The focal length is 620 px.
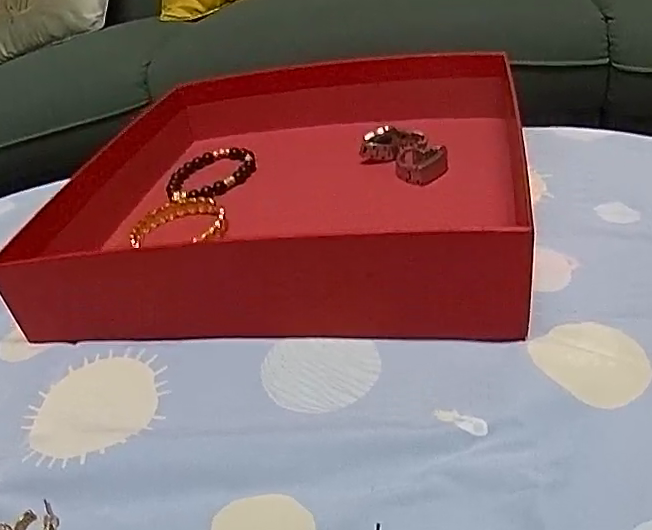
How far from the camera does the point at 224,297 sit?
0.802 feet

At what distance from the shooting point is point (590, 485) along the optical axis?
167 mm

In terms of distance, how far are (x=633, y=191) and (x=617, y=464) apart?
0.620 ft

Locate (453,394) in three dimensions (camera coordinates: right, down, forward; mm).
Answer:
(45, 44, 209)

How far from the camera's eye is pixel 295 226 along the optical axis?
33.1 centimetres

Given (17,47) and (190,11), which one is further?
(17,47)

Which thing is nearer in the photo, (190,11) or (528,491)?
(528,491)

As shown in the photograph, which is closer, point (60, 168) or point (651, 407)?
point (651, 407)

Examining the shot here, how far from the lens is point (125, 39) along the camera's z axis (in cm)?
110.3

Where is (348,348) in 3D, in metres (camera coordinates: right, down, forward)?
(0.009, 0.032, 0.239)

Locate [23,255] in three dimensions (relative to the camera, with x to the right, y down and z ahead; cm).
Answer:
(-15.3, -1.2, 28.8)

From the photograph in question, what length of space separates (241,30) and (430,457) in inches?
35.49

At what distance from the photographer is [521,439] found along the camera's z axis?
18.6 centimetres

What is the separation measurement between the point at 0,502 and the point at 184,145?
0.311 m

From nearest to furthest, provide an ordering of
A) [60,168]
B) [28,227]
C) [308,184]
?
[28,227], [308,184], [60,168]

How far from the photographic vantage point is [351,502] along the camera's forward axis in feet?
0.585

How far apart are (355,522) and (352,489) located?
1.2 cm

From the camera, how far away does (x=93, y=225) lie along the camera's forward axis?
13.69 inches

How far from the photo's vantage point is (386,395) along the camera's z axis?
21.4 cm

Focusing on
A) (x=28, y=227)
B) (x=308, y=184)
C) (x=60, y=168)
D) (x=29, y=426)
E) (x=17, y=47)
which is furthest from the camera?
(x=17, y=47)

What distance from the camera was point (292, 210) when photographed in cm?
34.7

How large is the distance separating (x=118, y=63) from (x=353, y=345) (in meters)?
0.935

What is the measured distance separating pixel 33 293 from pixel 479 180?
24.0 centimetres
